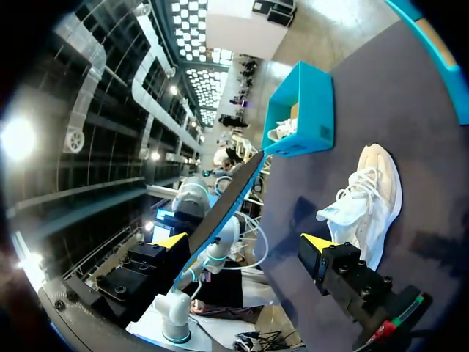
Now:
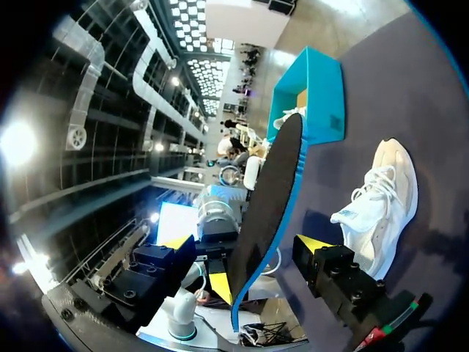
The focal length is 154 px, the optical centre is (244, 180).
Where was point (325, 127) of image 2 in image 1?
[314, 137]
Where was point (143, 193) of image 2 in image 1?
[139, 202]
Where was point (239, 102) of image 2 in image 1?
[235, 113]
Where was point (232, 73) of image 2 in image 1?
[230, 84]
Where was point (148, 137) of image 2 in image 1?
[145, 145]
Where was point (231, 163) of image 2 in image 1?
[227, 173]
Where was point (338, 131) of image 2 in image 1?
[328, 140]
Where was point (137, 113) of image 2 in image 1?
[135, 120]
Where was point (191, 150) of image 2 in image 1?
[187, 160]
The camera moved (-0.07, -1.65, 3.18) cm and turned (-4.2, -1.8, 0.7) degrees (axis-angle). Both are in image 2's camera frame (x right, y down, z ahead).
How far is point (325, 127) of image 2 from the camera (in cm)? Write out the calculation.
Match in image 1: (314, 137)
Lens distortion: too large to triangulate
Depth ≈ 35.8 cm
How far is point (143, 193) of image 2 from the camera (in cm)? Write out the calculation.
Match in image 1: (139, 202)
Lens distortion: too large to triangulate
Depth ≈ 594.6 cm
